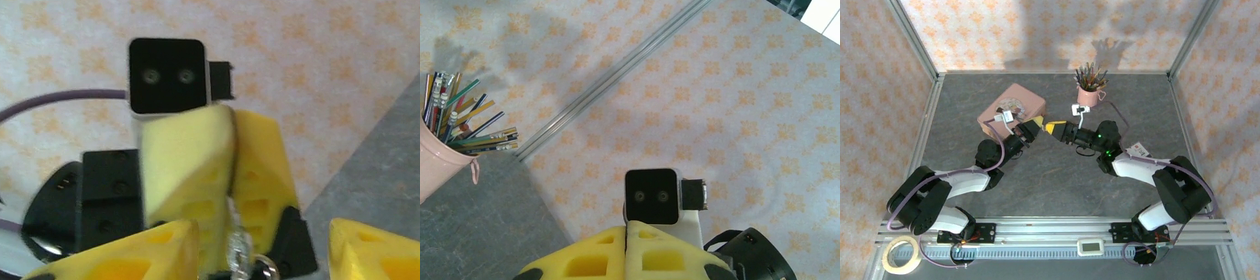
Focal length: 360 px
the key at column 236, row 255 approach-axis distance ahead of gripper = 0.014m.
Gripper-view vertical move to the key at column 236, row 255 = Down.
